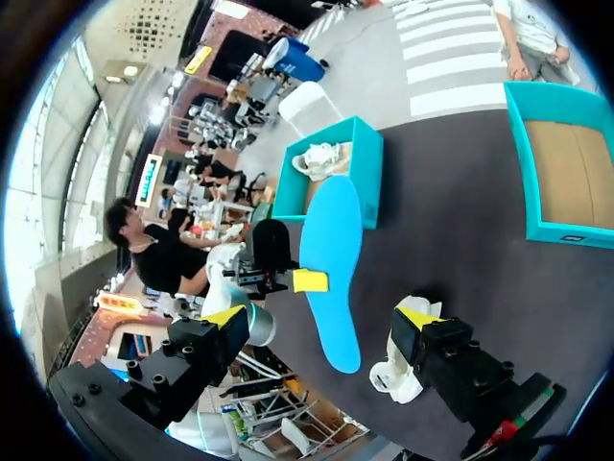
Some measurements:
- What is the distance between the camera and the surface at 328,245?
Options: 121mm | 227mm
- 227mm
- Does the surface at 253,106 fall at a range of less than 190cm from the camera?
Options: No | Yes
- No
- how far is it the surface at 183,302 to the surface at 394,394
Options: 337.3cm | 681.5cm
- 337.3cm
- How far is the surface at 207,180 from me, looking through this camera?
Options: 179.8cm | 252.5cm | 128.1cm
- 252.5cm
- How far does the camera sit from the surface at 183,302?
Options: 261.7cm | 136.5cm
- 261.7cm
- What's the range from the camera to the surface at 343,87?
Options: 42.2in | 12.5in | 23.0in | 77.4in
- 77.4in
